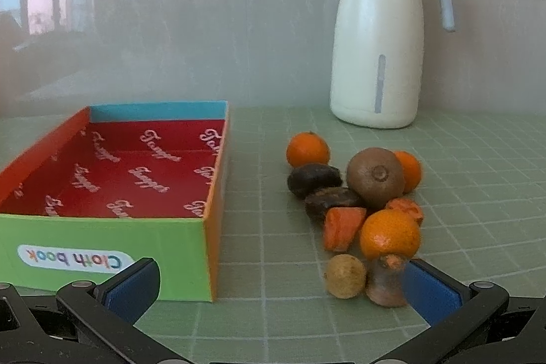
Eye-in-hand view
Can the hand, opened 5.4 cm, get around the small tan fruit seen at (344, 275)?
yes
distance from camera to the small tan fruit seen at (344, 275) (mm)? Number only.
199
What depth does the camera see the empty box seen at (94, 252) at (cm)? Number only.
18.0
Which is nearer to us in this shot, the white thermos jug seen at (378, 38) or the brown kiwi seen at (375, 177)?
brown kiwi
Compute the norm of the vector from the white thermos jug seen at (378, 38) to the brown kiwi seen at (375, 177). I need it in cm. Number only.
25.3
